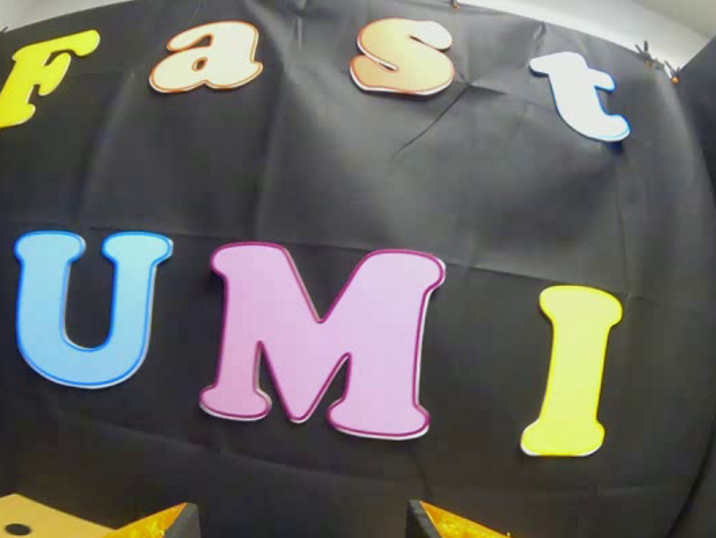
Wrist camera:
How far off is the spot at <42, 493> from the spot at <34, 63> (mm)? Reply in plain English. approx 1043 millimeters
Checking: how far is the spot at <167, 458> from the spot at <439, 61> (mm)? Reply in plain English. Just about 919 millimeters.
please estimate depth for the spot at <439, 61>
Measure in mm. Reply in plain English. That's 734 millimeters.
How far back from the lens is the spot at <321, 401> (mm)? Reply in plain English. About 579 millimeters from the camera.
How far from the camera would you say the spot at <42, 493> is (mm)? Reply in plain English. About 552 millimeters.
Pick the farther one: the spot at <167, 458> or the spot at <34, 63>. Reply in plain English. The spot at <34, 63> is further.
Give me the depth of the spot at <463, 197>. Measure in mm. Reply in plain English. Roughly 648 millimeters from the viewpoint.
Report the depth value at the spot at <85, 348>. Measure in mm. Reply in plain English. Looks like 569 millimeters.
